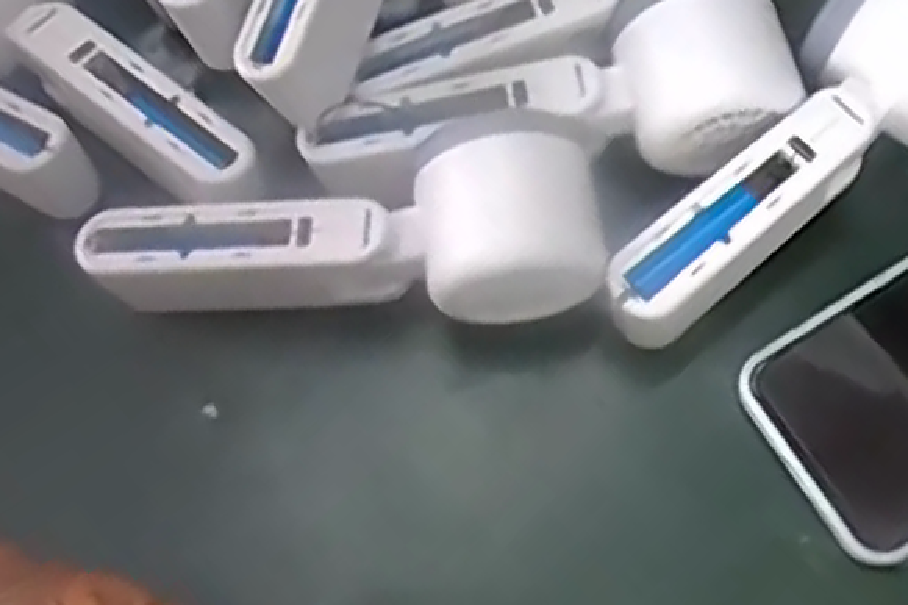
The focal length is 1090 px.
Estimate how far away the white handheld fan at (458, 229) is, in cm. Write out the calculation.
Opposite edges: (80, 269), (591, 166)
Physical size ~ 17.4 cm
Size in pixels = sqrt((591 - 80)**2 + (269 - 166)**2) = 521 px
Depth = focal length * physical size / size in pixels = 1090 * 17.4 / 521 = 36.4 cm
